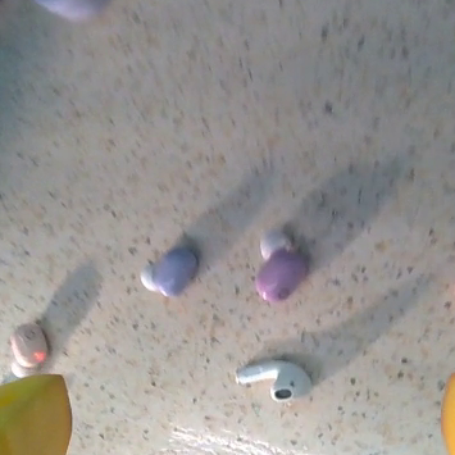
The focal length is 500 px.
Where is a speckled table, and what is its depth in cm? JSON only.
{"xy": [451, 55], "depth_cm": 18.2}
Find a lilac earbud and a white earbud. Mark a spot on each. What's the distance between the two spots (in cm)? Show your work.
Lilac earbud: at (174, 272), depth ≈ 21.1 cm
White earbud: at (276, 380), depth ≈ 19.1 cm
Difference in the image plane ≈ 5.7 cm
Depth difference = 21.1 − 19.1 = 2.0 cm
Total distance = √(difference in the image plane² + depth difference²) = √(5.7² + 2.0²) = 6.0 cm
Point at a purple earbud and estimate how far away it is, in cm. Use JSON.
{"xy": [282, 274], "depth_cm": 19.0}
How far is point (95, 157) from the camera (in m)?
0.250
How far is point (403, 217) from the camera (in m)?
0.185
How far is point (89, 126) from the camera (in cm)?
25.3
